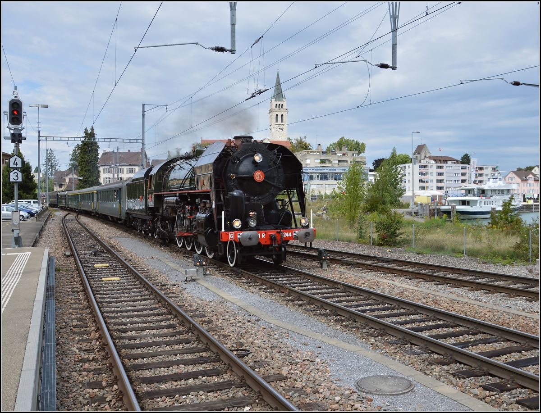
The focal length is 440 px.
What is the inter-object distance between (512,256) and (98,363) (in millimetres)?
12837

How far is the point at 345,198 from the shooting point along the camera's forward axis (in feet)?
85.6

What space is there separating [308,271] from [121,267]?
572 cm

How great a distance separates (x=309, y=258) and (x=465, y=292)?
5.83 meters

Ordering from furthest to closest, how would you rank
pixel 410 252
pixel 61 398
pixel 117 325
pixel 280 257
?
pixel 410 252 > pixel 280 257 > pixel 117 325 > pixel 61 398

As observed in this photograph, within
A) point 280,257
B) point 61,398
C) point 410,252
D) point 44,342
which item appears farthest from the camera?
point 410,252

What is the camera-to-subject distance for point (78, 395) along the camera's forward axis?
15.7ft

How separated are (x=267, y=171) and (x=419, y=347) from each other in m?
7.02

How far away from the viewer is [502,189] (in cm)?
6825

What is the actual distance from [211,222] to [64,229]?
18302mm

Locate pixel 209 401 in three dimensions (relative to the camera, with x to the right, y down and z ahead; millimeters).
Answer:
(-637, 2034, 4535)

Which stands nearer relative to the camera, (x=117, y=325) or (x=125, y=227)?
(x=117, y=325)

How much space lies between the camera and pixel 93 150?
74500mm

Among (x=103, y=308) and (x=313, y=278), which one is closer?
(x=103, y=308)

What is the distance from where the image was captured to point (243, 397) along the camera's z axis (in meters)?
4.60

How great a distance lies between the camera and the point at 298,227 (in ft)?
45.6

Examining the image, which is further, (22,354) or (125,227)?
(125,227)

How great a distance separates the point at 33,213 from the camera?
3944 cm

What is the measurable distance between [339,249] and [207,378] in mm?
12218

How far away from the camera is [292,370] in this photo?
17.3 feet

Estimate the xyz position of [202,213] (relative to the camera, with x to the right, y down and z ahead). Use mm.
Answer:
(-1927, 205, 12359)

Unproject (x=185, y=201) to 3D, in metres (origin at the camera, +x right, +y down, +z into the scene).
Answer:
(-2.87, -0.15, 14.70)

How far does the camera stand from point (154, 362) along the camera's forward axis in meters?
5.51
